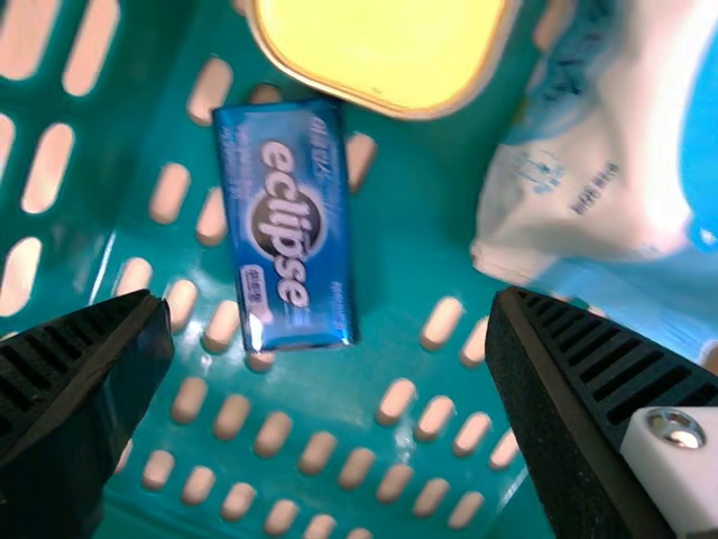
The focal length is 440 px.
**Find the distance between the point at x=574, y=118 and the camera. Report lengths in mm. A rough figure will do. Leave out the unit.**
115

**Next, the distance between the point at x=574, y=118 and the point at x=192, y=164. Report lengths in mm. A rough figure will do. Leave out the unit.**
122

**Quick one: depth of the point at x=30, y=74 (mm)? A rough figure will do. Leave out the unit.**
97

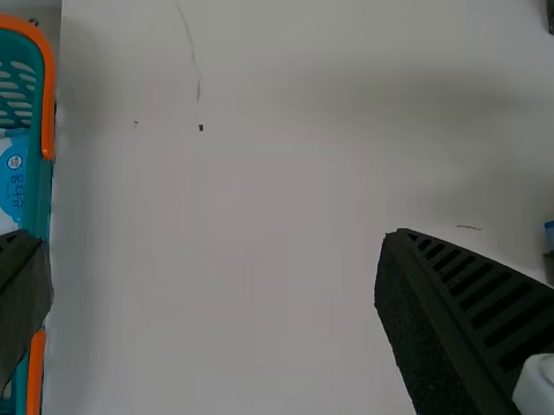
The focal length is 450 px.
**Find the distance between the point at x=489, y=159 and the camera. Report lengths in mm. A rough figure will do. Leave out the unit.**
438

**Next, the distance between the point at x=297, y=344 and the point at x=489, y=159. Report lengths in mm. A rough figure will do. Leave out the unit.**
251

**Quick one: depth of the point at x=219, y=198 (mm)? A rough figure will do. Leave out the unit.**
393

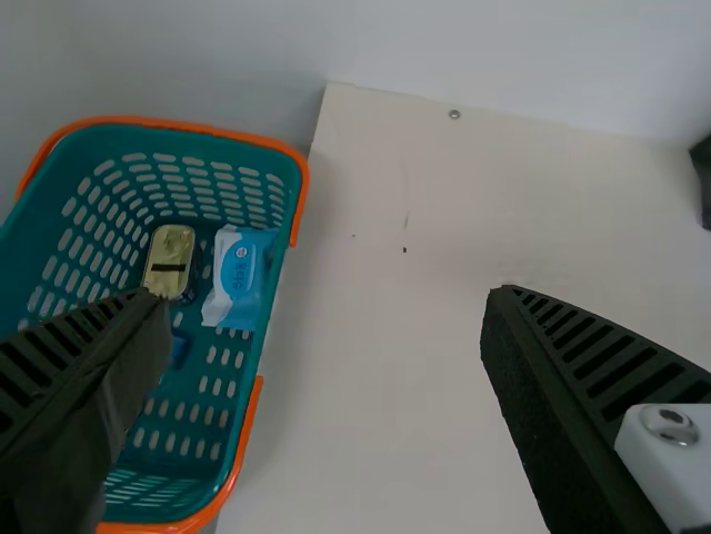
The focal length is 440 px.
**Find the distance between the point at x=231, y=456 and the camera. Report lengths in mm. A rough figure will do. Leave out the unit.**
331

**Next, the distance between the point at x=682, y=294 and the point at x=420, y=119. Report lengths in mm. A rough figure will do. Leave out the unit.**
367

**Quick one: depth of the point at x=682, y=294 (mm)? A rough figure will do. Leave out the unit.**
482

